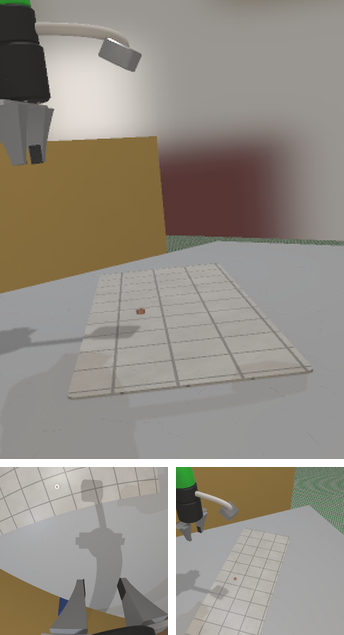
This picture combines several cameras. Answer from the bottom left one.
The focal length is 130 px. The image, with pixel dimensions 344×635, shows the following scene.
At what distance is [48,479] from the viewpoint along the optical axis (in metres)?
0.249

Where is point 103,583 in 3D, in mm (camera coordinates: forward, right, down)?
(430, 69, 112)

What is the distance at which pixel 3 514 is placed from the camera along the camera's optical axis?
277 millimetres

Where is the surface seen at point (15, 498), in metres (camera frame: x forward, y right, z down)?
(0.261, -0.167, -0.131)

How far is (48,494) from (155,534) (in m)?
0.320

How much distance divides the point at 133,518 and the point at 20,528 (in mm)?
305

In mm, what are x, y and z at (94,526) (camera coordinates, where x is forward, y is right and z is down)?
(320, 26, -62)

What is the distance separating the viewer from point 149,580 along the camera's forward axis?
1.457ft

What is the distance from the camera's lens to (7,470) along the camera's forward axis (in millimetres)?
221

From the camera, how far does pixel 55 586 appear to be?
0.425 metres

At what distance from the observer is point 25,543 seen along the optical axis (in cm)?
33.1

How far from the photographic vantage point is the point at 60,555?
0.359m

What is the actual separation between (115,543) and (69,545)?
0.422ft

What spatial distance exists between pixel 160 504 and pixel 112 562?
0.750ft

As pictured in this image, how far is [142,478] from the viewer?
257mm

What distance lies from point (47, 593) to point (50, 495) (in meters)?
0.541

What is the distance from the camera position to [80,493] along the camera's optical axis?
0.273 m

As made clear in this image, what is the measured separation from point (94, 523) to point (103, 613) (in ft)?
2.273
